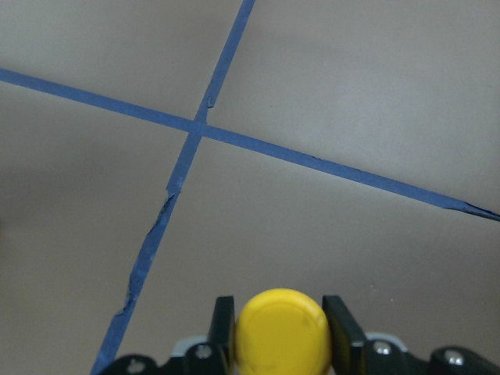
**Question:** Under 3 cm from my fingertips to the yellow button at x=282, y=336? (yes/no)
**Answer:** yes

